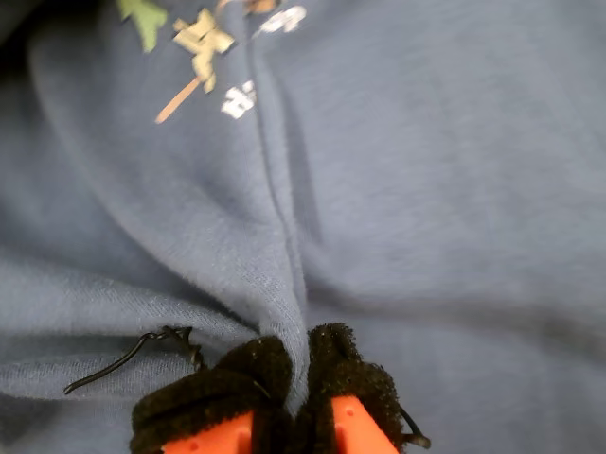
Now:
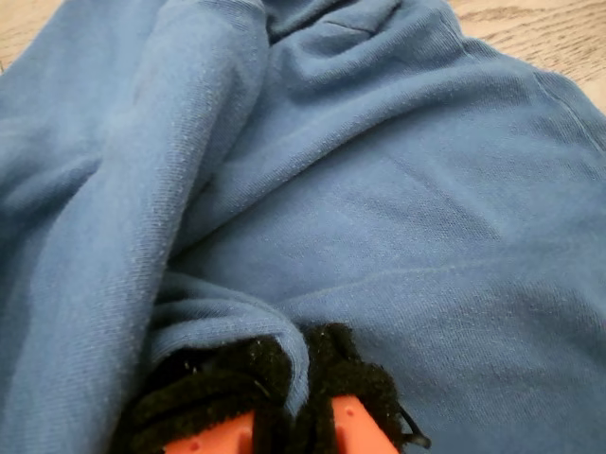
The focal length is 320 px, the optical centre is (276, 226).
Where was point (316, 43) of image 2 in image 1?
out of view
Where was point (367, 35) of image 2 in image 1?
out of view
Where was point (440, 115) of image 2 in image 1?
out of view
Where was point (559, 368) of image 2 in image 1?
out of view
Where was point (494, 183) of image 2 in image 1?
out of view
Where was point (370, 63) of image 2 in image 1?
out of view
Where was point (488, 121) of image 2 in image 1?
out of view
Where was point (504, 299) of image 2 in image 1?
out of view
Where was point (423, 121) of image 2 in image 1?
out of view
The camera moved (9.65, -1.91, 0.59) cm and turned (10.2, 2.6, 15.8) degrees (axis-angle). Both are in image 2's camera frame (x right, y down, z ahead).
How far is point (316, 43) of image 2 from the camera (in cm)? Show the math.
Same point in image 1: out of view, so can't triangulate
Depth ≈ 13.1 cm
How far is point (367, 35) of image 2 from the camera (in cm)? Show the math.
Same point in image 1: out of view, so can't triangulate
Depth ≈ 12.9 cm
